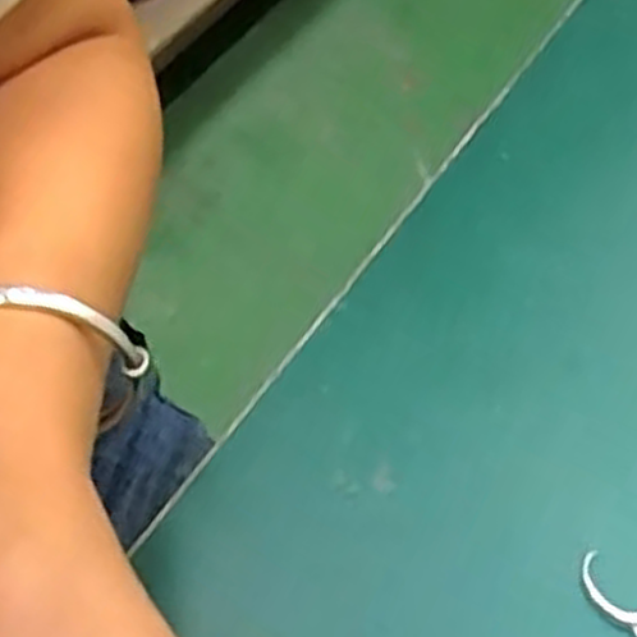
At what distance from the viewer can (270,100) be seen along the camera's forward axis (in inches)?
55.45

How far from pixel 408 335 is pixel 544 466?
0.059 meters

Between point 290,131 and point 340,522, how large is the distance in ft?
3.653

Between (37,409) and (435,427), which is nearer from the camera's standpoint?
(37,409)

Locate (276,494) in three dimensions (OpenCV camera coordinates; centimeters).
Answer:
(-1.3, 5.2, 31.0)

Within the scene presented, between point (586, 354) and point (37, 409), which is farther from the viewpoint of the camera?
point (586, 354)

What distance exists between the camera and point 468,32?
1.508m

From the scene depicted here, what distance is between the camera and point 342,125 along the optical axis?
138.8 centimetres

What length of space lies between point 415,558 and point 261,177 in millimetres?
1055

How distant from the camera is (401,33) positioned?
1485 millimetres

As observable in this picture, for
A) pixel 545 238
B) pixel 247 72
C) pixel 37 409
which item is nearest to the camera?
pixel 37 409

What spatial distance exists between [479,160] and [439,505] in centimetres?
13.4

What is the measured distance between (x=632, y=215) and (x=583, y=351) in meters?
0.057

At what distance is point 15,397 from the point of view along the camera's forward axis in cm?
22.4

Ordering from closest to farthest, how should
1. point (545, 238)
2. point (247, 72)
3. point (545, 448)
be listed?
point (545, 448) < point (545, 238) < point (247, 72)

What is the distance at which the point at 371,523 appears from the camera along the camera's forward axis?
306 millimetres

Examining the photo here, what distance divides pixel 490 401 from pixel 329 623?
8.7cm

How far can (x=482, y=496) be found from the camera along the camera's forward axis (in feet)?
1.021

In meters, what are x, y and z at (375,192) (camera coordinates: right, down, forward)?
(0.074, -0.163, 1.326)

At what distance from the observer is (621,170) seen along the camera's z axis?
14.66 inches

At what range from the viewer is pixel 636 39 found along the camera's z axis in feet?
1.293

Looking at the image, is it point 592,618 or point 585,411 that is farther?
point 585,411

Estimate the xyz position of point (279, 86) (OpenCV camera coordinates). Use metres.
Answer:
(-0.054, -0.326, 1.420)
